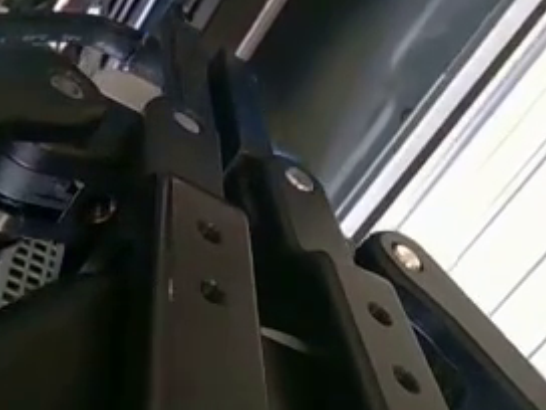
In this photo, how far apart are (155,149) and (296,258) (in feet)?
0.08

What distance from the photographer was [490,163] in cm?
40.5

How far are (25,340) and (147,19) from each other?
131 mm

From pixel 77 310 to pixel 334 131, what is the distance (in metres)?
0.16

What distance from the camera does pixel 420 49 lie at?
0.21m

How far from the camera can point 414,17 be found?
226mm

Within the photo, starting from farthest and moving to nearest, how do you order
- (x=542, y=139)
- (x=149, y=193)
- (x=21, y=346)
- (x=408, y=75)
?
(x=542, y=139) → (x=408, y=75) → (x=149, y=193) → (x=21, y=346)

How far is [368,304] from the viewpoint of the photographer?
100 mm

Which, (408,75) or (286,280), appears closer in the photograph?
(286,280)

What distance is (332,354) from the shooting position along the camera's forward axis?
9.3 cm

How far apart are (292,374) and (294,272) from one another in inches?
0.66

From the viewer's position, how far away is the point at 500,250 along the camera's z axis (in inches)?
17.09

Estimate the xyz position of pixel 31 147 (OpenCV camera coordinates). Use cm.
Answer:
(-3.2, -0.7, 10.1)

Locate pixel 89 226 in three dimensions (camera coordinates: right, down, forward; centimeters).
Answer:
(-2.6, 0.3, 11.2)

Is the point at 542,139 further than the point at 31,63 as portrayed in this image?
Yes

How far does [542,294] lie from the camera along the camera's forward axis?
45.3cm

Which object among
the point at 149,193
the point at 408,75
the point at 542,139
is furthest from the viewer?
the point at 542,139

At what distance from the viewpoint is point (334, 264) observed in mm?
105

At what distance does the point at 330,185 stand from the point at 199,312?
0.14 m

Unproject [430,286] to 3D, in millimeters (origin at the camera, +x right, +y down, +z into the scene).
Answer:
(22, 11, 118)

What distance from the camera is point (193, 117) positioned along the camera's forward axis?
0.12 m
